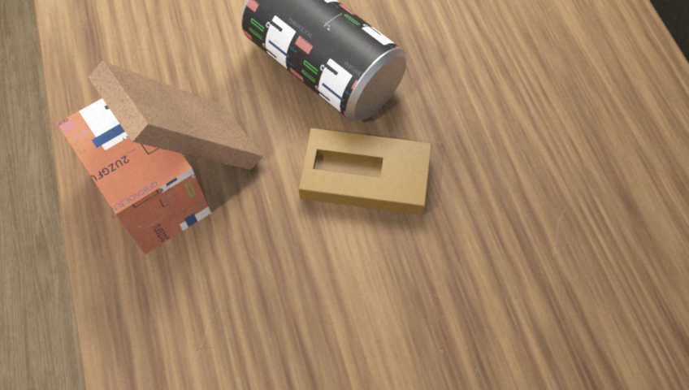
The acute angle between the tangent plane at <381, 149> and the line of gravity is 90 degrees.
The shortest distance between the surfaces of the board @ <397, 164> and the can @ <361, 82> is 10 mm.
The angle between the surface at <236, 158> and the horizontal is 90 degrees.
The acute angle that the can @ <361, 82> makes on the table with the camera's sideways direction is 44 degrees.
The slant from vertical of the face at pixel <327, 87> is 17 degrees.
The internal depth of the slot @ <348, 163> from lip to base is 9 mm.
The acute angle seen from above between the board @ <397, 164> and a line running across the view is 8 degrees.
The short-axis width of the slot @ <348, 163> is 17 mm.
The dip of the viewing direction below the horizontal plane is 64 degrees.
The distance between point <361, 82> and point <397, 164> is 67 mm.
